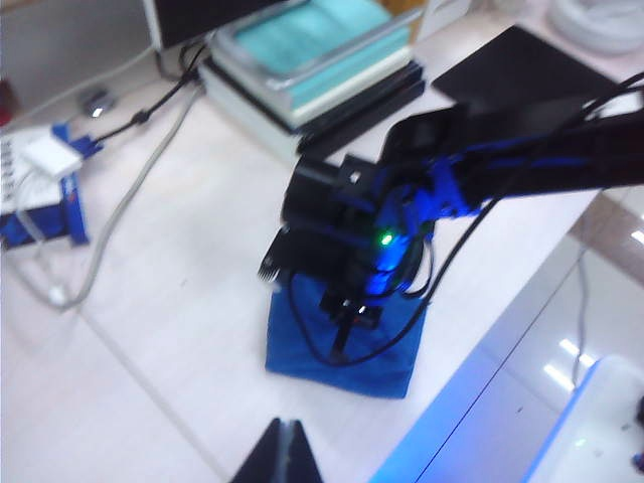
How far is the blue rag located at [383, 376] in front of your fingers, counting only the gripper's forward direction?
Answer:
11.4 inches.
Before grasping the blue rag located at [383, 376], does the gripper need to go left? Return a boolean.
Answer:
False
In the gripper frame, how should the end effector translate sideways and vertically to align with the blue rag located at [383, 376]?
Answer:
Right 2.5 inches; down 11.0 inches.
